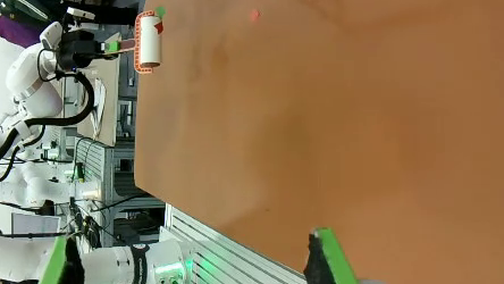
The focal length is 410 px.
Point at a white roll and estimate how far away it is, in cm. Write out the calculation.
Position in the image: (150, 49)
Edge pixels: (150, 16), (150, 66)
Size in pixels = 66 − 16 = 50 px
Actual size ≈ 10.8 cm
Distance from the camera = focal length × actual size / size in pixels = 410 × 10.8 / 50 = 88.6 cm
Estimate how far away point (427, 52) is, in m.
0.397
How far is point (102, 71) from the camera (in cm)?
232.3
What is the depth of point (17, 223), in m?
2.398
